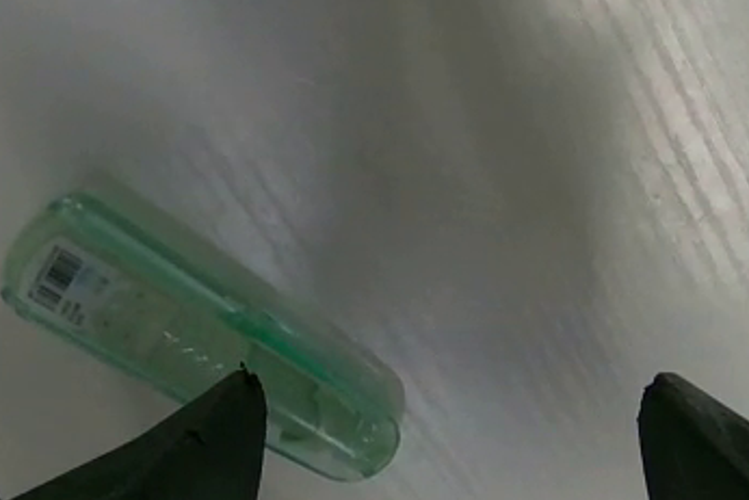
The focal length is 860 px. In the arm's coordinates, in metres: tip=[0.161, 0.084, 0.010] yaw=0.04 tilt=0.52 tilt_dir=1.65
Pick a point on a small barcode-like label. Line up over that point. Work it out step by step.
Small barcode-like label: pixel (63, 282)
Where the gripper would land: (456, 329)
Gap right in the image ≈ -0.073 m
Gap up in the image ≈ 0.015 m
Image right, in the arm's axes = (cos(yaw), sin(yaw)) = (cos(0.04), sin(0.04)) = (0.999, 0.040)
Image up, in the arm's axes = (-sin(yaw), cos(yaw)) = (-0.040, 0.999)
Move = gap right · image right + gap up · image up = -0.073 · (0.999, 0.040) + 0.015 · (-0.040, 0.999) = (-0.074, 0.012) m
Target = tip + move = (0.161, 0.084) + (-0.074, 0.012) = (0.087, 0.096) m
Distance to move = √((-0.074)² + 0.012²) = 0.075 m
Lined up to begin with (within 0.02 m)? 0.075 ≥ 0.02, so no
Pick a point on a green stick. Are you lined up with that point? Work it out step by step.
Green stick: pixel (204, 336)
Where the gripper would land: (456, 329)
Gap right in the image ≈ -0.049 m
Gap up in the image ≈ 0.003 m
Image right, in the arm's axes = (cos(yaw), sin(yaw)) = (cos(0.04), sin(0.04)) = (0.999, 0.040)
Image up, in the arm's axes = (-sin(yaw), cos(yaw)) = (-0.040, 0.999)
Move = gap right · image right + gap up · image up = -0.049 · (0.999, 0.040) + 0.003 · (-0.040, 0.999) = (-0.049, 0.001) m
Target = tip + move = (0.161, 0.084) + (-0.049, 0.001) = (0.112, 0.085) m
Distance to move = √((-0.049)² + 0.001²) = 0.049 m
Lined up (within 0.02 m)? 0.049 ≥ 0.02, so no
